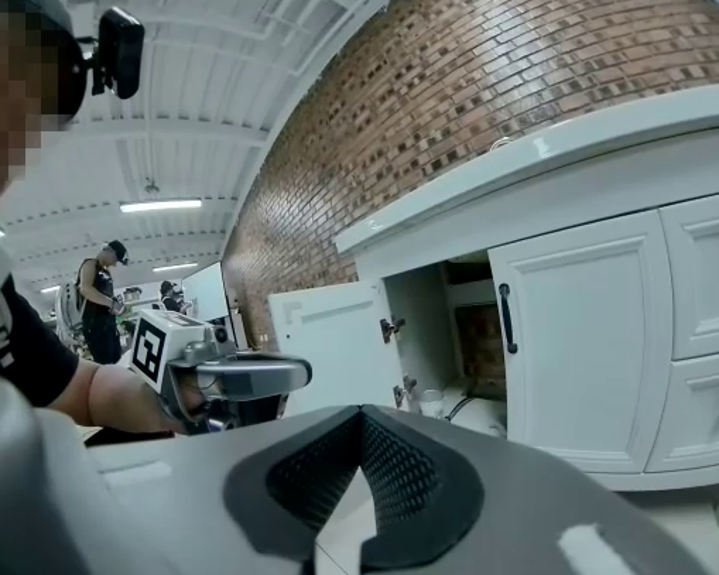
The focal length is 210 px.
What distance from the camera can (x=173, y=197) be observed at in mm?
2878

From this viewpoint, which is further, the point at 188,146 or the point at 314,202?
the point at 188,146

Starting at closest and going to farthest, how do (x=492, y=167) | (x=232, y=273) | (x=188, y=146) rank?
(x=492, y=167) → (x=188, y=146) → (x=232, y=273)

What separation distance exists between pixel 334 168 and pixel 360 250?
1.07m

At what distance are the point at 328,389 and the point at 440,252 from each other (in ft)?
1.18

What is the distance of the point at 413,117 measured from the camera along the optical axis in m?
0.87

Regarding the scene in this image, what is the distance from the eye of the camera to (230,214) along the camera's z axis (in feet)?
12.23

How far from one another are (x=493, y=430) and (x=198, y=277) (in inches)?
186.86

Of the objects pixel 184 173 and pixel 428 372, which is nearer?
pixel 428 372

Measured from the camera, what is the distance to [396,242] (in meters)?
0.49

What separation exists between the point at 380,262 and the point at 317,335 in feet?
0.79

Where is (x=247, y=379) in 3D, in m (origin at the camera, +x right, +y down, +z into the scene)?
(-0.097, 0.079, 0.163)

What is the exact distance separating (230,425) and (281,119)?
2673 mm

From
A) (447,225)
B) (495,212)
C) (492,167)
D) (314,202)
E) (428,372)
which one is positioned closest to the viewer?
(492,167)

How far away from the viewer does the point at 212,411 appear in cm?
17.4

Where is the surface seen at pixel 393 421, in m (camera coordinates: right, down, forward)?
(0.015, 0.058, 0.082)

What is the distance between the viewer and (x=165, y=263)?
156.20 inches

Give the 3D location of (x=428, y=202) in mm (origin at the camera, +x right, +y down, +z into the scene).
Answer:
(129, -160, 378)

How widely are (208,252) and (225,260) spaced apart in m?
0.48

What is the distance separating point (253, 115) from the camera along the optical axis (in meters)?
2.02

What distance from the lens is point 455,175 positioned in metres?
0.33

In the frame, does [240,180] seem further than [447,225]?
Yes

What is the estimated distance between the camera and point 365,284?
1.654 ft
